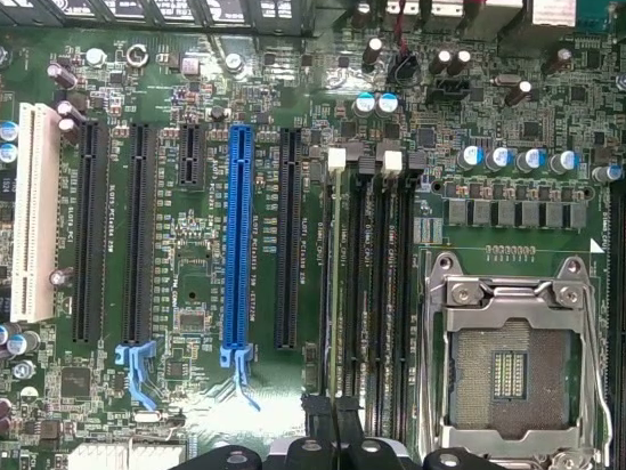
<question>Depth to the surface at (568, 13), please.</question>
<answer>It's roughly 16.8 cm from the lens.</answer>
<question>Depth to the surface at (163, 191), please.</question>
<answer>It's roughly 18.9 cm from the lens.</answer>
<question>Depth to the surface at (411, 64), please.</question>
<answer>It's roughly 17.9 cm from the lens.</answer>
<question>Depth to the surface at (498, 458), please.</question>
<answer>It's roughly 18.5 cm from the lens.</answer>
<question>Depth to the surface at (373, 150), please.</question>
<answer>It's roughly 19.3 cm from the lens.</answer>
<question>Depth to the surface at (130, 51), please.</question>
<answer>It's roughly 19.0 cm from the lens.</answer>
